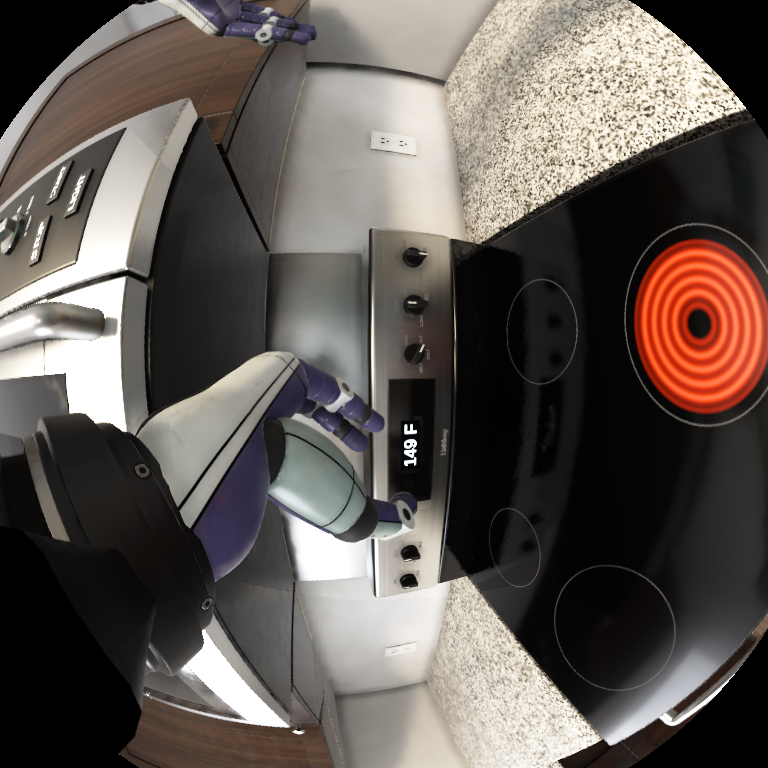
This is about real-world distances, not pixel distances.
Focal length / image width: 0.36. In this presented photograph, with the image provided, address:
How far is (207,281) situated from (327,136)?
563mm

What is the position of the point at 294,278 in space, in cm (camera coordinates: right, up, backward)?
(-17.5, 20.6, -49.0)

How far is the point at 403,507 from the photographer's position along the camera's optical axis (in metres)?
0.129

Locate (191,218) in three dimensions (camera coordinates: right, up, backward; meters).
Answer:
(-0.157, 0.135, -0.157)

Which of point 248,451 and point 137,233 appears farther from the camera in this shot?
point 137,233

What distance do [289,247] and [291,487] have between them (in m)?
0.534

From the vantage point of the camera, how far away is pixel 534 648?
27.1 centimetres

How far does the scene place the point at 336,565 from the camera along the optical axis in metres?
0.563

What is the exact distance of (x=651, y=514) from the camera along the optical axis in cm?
16.7

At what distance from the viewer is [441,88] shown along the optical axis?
0.503 m

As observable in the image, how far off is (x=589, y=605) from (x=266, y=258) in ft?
2.570

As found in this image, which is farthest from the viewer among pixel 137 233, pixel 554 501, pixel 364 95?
pixel 364 95

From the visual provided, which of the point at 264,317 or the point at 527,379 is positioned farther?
the point at 264,317

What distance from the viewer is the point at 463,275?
465mm

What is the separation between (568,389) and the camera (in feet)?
1.023

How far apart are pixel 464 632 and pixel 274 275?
1.010m

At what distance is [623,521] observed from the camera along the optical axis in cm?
20.2

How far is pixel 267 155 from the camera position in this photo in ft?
1.061

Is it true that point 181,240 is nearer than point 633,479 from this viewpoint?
Yes

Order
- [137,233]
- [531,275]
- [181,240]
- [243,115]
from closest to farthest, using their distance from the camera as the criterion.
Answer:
[137,233] < [181,240] < [243,115] < [531,275]

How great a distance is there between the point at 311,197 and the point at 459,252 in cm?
33.4

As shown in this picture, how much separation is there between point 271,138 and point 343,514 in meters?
0.562

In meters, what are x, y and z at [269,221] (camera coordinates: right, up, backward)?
(-0.221, 0.314, -0.435)
